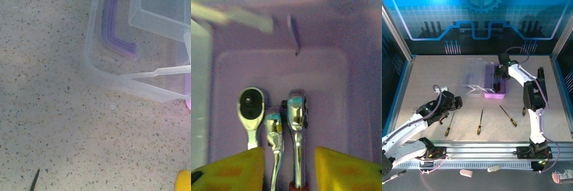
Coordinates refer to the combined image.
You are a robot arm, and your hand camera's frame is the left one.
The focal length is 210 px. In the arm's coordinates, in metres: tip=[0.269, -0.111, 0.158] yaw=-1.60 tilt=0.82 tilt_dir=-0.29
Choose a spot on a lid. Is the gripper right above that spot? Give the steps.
Lid: at (153, 47)
Going straight down, the gripper lands at: (37, 174)
Error right in the image ≈ 0.169 m
Error up in the image ≈ 0.190 m
Image right, in the arm's axes = (cos(yaw), sin(yaw)) = (cos(-1.60), sin(-1.60)) = (-0.029, -1.000)
Image up, in the arm's axes = (-sin(yaw), cos(yaw)) = (1.000, -0.029)
Move = error right × image right + error up × image up = 0.169 × (-0.029, -1.000) + 0.190 × (1.000, -0.029) = (0.185, -0.175) m
New position = tip + move = (0.269, -0.111) + (0.185, -0.175) = (0.454, -0.286) m
Distance to move = √(0.185² + (-0.175)²) = 0.255 m
Lined up (within 0.02 m)? 0.255 ≥ 0.02, so no
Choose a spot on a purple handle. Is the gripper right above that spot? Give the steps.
Purple handle: at (119, 20)
Going straight down, the gripper lands at: (37, 174)
Error right in the image ≈ 0.112 m
Error up in the image ≈ 0.227 m
Image right, in the arm's axes = (cos(yaw), sin(yaw)) = (cos(-1.60), sin(-1.60)) = (-0.029, -1.000)
Image up, in the arm's axes = (-sin(yaw), cos(yaw)) = (1.000, -0.029)
Move = error right × image right + error up × image up = 0.112 × (-0.029, -1.000) + 0.227 × (1.000, -0.029) = (0.224, -0.119) m
New position = tip + move = (0.269, -0.111) + (0.224, -0.119) = (0.493, -0.230) m
Distance to move = √(0.224² + (-0.119)²) = 0.254 m
Lined up (within 0.02 m)? 0.254 ≥ 0.02, so no
